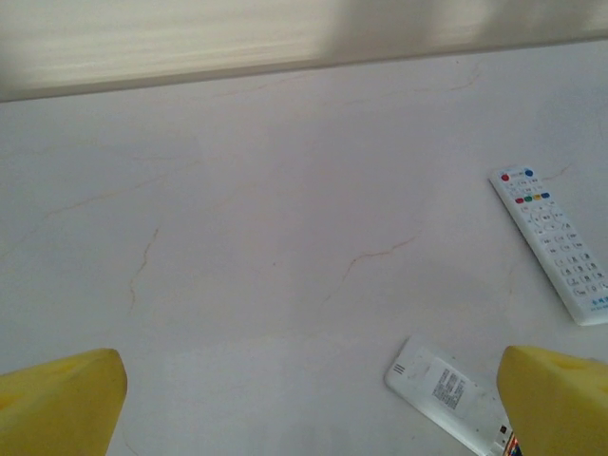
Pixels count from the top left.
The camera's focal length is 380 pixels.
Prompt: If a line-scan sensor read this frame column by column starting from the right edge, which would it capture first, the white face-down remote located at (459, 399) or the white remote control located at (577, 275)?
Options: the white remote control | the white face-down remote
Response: the white remote control

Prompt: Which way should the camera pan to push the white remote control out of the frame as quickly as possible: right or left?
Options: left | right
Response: left

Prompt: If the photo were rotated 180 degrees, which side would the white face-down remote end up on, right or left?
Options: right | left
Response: left

